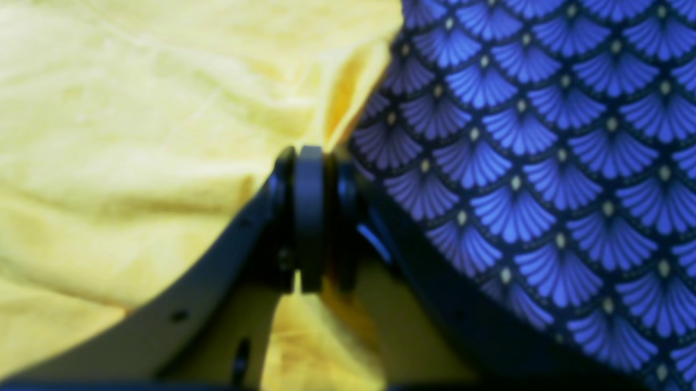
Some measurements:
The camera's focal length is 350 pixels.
Query: the surface at (385,304) vs the surface at (23,111), which is further away
Reply in plain English.
Result: From the camera's viewpoint, the farther of the surface at (385,304) and the surface at (23,111) is the surface at (23,111).
Query: the surface at (21,360) vs the surface at (58,44), which is further away
Reply in plain English.
Result: From the camera's viewpoint, the farther of the surface at (21,360) and the surface at (58,44) is the surface at (58,44).
Query: How far back from the lens is the surface at (169,60)? (in cm) Reply in plain English.
Result: The depth at the surface at (169,60) is 17.7 cm.
Query: What's the depth to the surface at (577,135)? (in cm) Reply in plain English.
Result: The range from the camera to the surface at (577,135) is 16.3 cm.
Query: Work out how far the surface at (6,313) is from the camera's viewpoint. (in cm) Reply in plain English.
Result: As far as I can tell, the surface at (6,313) is 14.3 cm from the camera.
Query: Not the pixel distance, the real one: how far is the surface at (385,304) from the surface at (21,360)? (in cm) Reply in plain English.
Result: As the crow flies, the surface at (385,304) to the surface at (21,360) is 16.5 cm.
